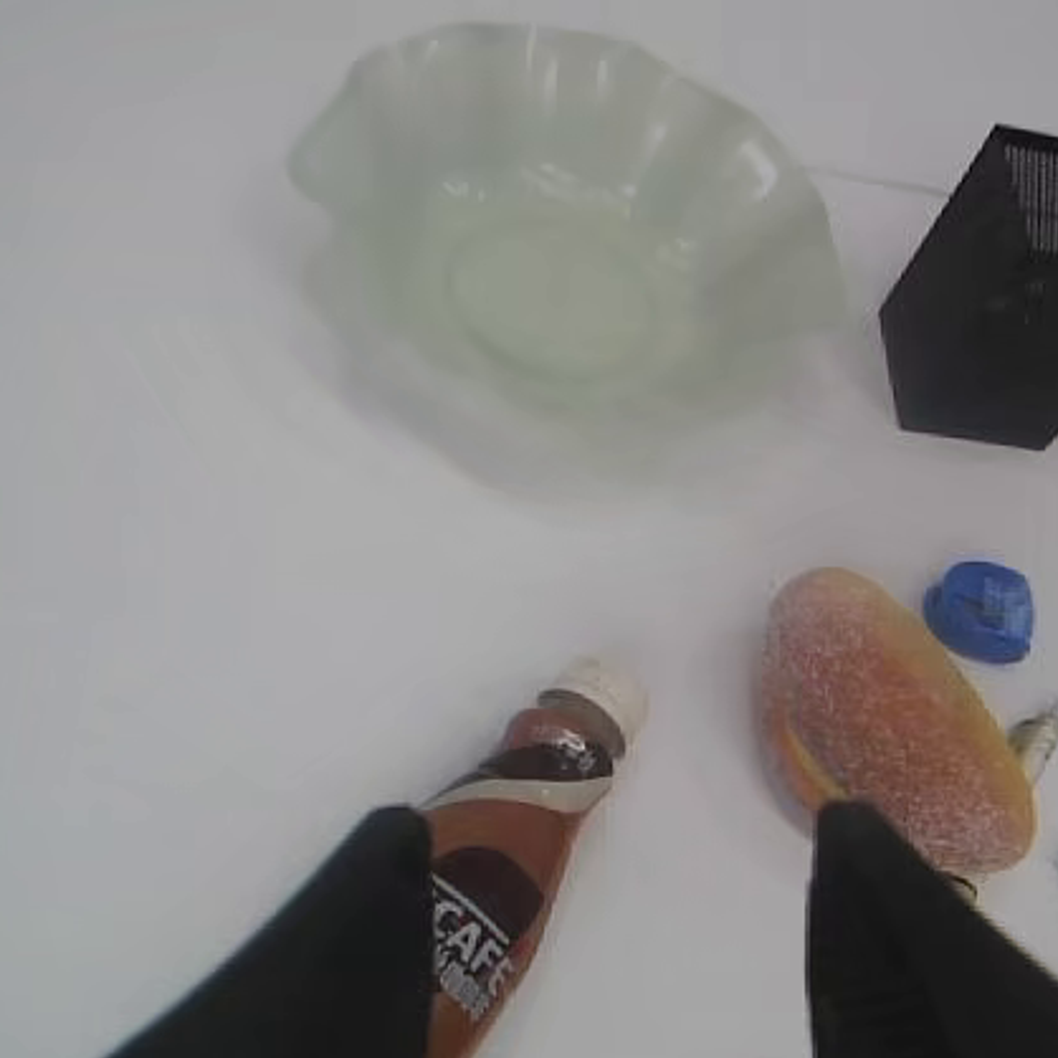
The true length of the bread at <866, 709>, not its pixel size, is 10.9 centimeters.
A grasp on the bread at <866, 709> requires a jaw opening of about 6.7 centimeters.
